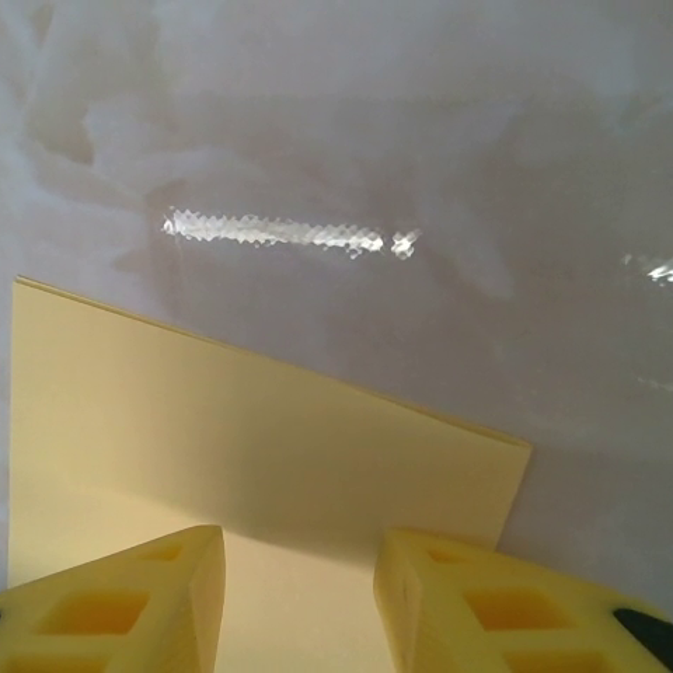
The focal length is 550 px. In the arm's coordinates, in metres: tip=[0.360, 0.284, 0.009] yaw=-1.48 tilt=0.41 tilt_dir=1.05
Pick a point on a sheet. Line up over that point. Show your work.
Sheet: pixel (262, 421)
Going straight down, the gripper lands at: (312, 544)
Gap right in the image ≈ -0.009 m
Gap up in the image ≈ 0.022 m
Image right, in the arm's axes = (cos(yaw), sin(yaw)) = (cos(-1.48), sin(-1.48)) = (0.091, -0.996)
Image up, in the arm's axes = (-sin(yaw), cos(yaw)) = (0.996, 0.091)
Move = gap right * image right + gap up * image up = -0.009 * (0.091, -0.996) + 0.022 * (0.996, 0.091) = (0.021, 0.011) m
Goal = tip + move = (0.360, 0.284) + (0.021, 0.011) = (0.381, 0.295) m
Length of the move = sqrt(0.021^2 + 0.011^2) = 0.024 m
Lined up before the move (within 0.02 m)? 0.024 >= 0.02, so no
